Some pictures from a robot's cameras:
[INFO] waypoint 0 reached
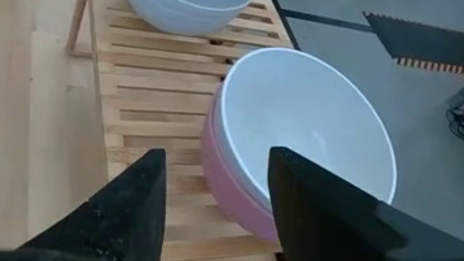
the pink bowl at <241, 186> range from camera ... 0.281 metres
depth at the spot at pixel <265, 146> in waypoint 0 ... 0.362 metres
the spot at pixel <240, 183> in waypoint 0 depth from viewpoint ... 0.281 metres
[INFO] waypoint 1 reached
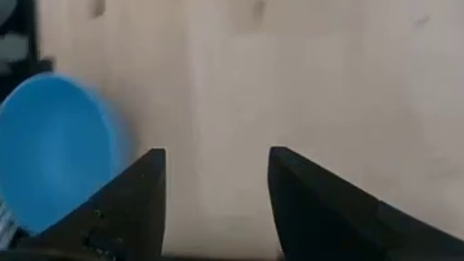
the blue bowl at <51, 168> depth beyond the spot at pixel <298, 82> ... 0.058 metres
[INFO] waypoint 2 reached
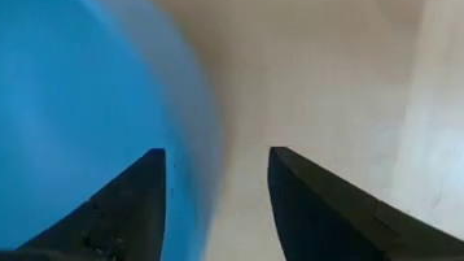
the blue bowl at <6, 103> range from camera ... 0.181 metres
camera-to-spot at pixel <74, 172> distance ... 0.193 metres
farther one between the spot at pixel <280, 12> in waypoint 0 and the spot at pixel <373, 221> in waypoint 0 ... The spot at pixel <280, 12> in waypoint 0
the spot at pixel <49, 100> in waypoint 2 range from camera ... 0.186 metres
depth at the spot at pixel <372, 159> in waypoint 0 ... 0.351 metres
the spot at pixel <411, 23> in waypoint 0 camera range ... 3.169 metres
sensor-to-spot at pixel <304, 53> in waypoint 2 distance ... 0.156 metres
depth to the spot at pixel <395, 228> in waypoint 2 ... 0.069 metres
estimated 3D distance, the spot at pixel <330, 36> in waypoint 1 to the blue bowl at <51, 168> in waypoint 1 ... 0.308 metres
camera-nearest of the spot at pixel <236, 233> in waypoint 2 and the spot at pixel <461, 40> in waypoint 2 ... The spot at pixel <461, 40> in waypoint 2
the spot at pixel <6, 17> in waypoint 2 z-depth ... 0.161 metres
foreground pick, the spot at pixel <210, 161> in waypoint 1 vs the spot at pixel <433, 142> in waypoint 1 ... The spot at pixel <433, 142> in waypoint 1
